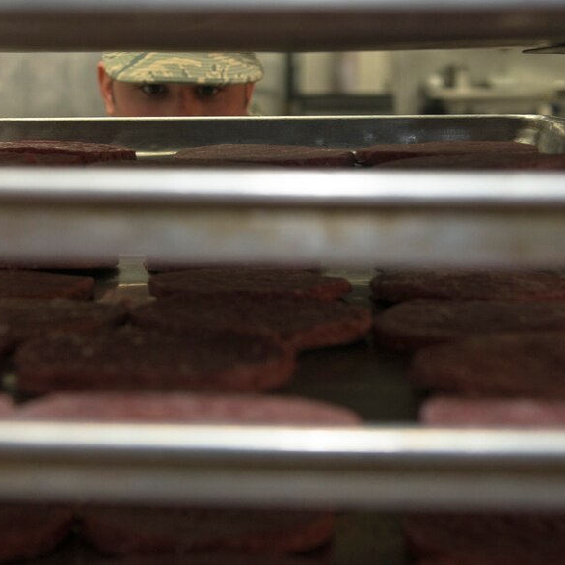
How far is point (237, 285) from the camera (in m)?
0.531
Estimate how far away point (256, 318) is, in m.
0.461
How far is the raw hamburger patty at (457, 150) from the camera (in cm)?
61.4
